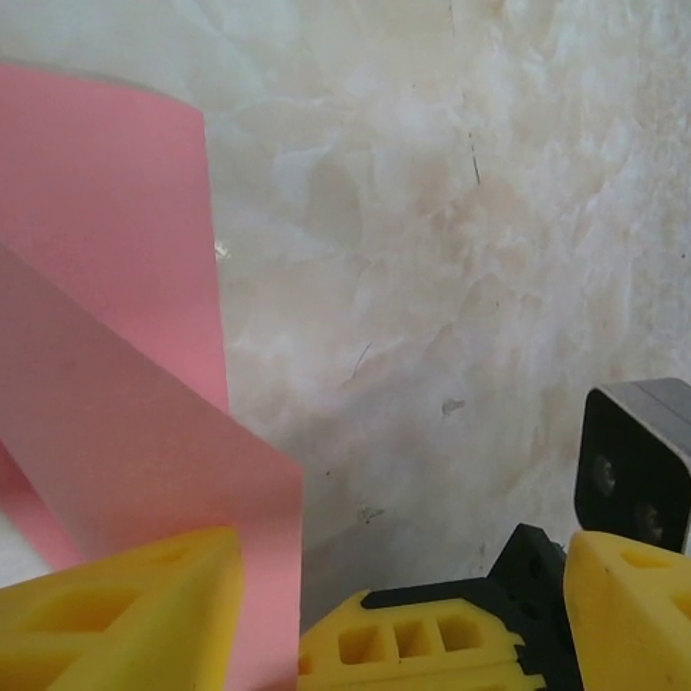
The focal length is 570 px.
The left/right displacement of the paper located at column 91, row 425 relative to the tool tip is 0.046 metres left.
